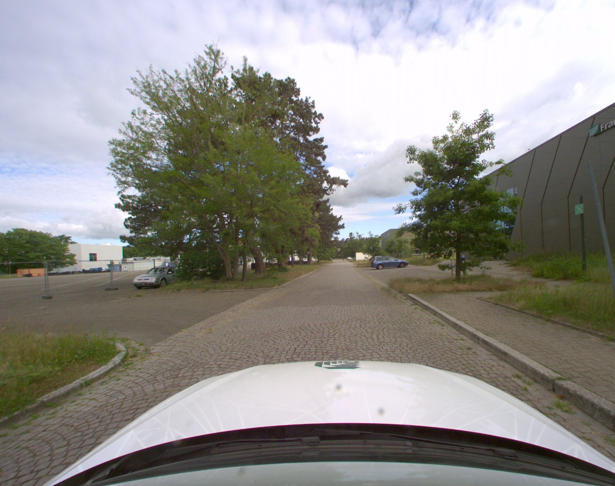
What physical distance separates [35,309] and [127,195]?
913 cm

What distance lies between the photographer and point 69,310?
11414mm

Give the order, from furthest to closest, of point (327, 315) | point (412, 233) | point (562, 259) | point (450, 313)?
point (562, 259) → point (412, 233) → point (327, 315) → point (450, 313)

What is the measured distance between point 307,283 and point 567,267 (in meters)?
13.7

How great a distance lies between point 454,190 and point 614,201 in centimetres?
1404

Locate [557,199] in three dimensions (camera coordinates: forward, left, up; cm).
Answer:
(2011, -2000, 342)

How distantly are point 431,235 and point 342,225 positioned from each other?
46.4 meters

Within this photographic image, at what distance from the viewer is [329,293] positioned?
1154 cm

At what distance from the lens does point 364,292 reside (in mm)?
11539

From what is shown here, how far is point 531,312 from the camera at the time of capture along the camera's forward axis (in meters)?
5.32

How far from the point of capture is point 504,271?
16.5 m

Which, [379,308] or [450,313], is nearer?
[450,313]

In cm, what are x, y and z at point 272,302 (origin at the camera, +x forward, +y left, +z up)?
(1047, 127, -223)

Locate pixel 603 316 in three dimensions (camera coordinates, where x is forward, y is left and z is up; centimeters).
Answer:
(418, -514, -124)

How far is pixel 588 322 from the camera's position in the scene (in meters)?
4.19

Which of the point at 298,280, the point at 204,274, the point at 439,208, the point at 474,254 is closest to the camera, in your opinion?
the point at 474,254

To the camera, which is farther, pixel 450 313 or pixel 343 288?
pixel 343 288

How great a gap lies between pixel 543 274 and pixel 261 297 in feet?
45.0

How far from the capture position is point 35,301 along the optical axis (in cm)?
1542

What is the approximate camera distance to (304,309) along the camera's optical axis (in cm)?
819

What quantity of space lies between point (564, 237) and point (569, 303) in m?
20.6

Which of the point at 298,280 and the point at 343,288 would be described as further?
the point at 298,280

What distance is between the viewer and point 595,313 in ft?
14.2
